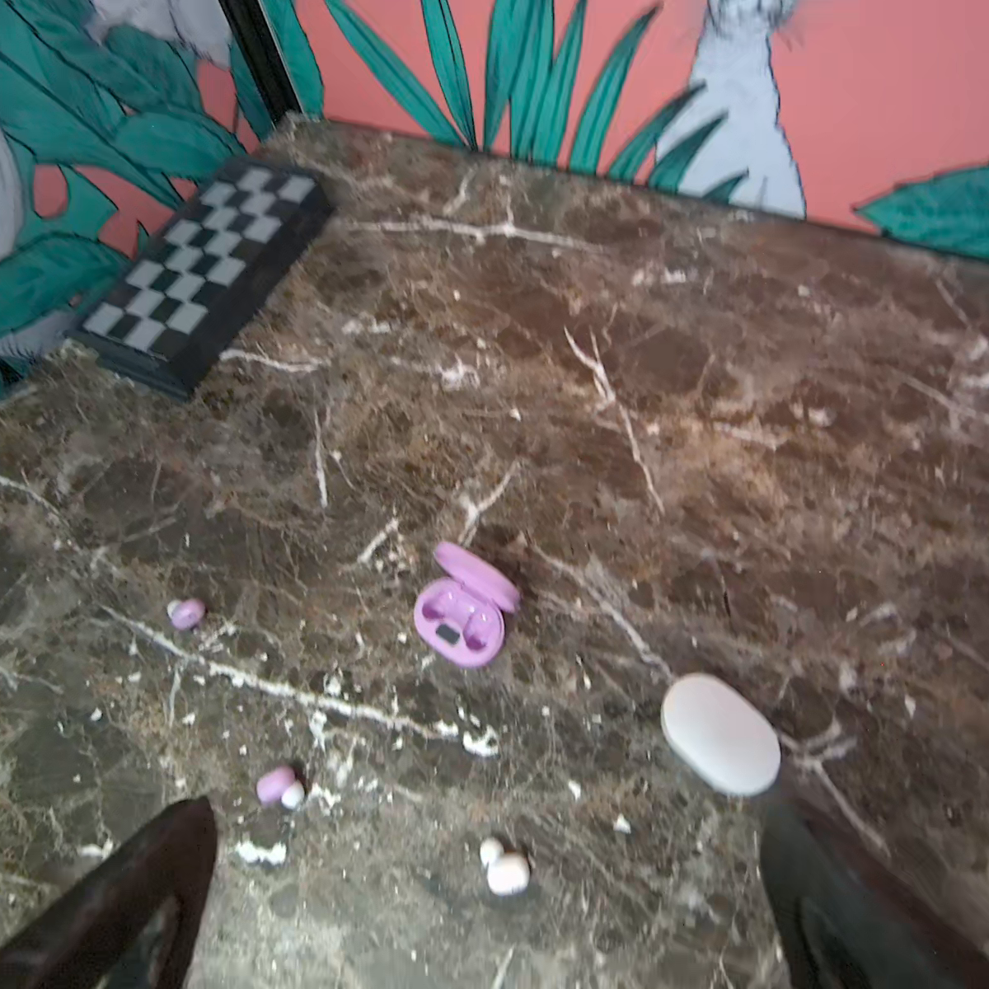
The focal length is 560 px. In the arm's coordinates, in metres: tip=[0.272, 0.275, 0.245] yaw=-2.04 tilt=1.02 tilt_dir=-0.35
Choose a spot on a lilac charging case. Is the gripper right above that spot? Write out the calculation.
Lilac charging case: at (460, 606)
Spot straight below the gripper: (560, 856)
Error right in the picture ≈ -0.051 m
Error up in the picture ≈ 0.124 m
Picture right, in the arm's axes = (cos(yaw), sin(yaw)) = (cos(-2.04), sin(-2.04)) = (-0.452, -0.892)
Picture up, in the arm's axes = (-sin(yaw), cos(yaw)) = (0.892, -0.452)
Move = error right · picture right + error up · picture up = -0.051 · (-0.452, -0.892) + 0.124 · (0.892, -0.452) = (0.134, -0.011) m
New position = tip + move = (0.272, 0.275) + (0.134, -0.011) = (0.406, 0.264) m
Length of the move = √(0.134² + (-0.011)²) = 0.134 m
Lined up (within 0.02 m)? 0.134 ≥ 0.02, so no
